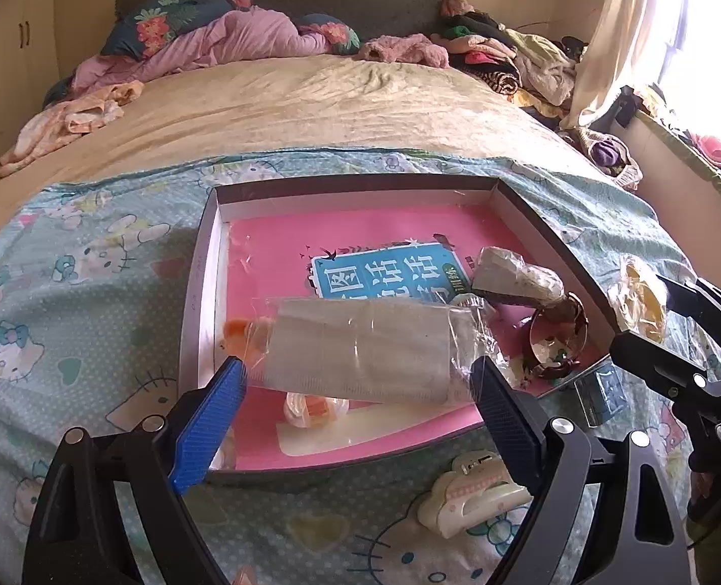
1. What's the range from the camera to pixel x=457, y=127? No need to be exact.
54 centimeters
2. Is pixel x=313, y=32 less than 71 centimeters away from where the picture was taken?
No
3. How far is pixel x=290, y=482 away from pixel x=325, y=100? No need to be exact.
65 centimeters
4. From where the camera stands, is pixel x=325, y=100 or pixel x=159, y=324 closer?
Pixel x=159, y=324
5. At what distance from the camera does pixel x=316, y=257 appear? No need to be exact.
24 centimeters
